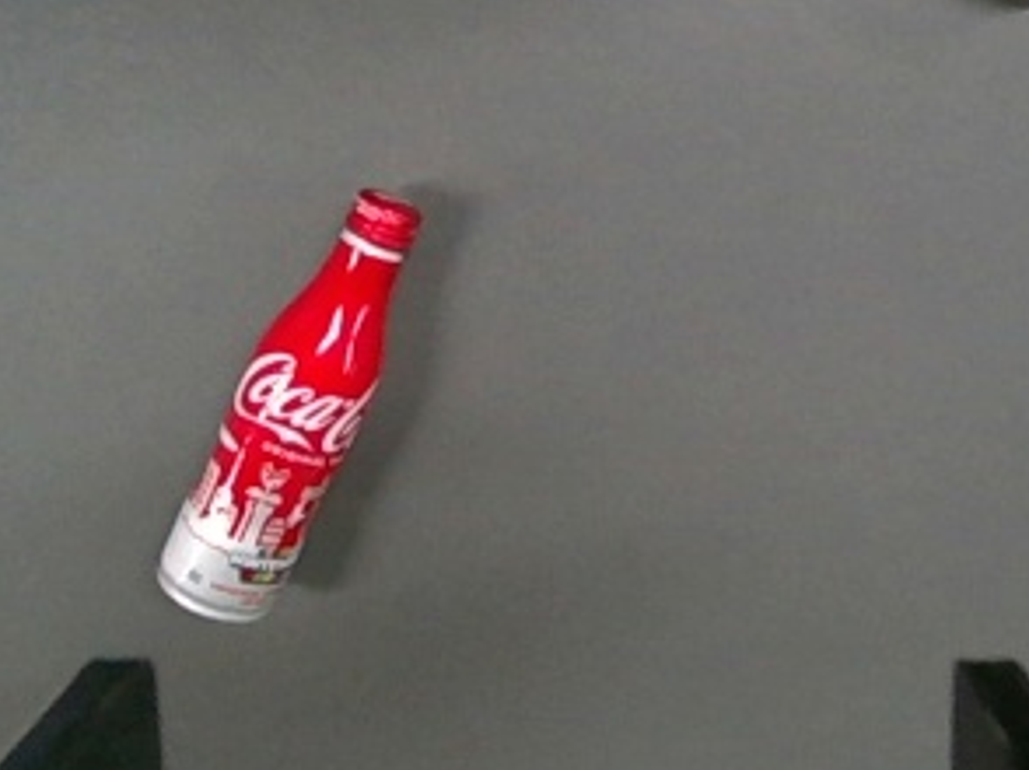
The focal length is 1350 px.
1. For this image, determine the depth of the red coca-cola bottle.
Maybe 21.6 inches.
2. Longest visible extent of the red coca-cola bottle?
around 7.7 inches
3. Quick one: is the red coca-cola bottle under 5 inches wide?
yes
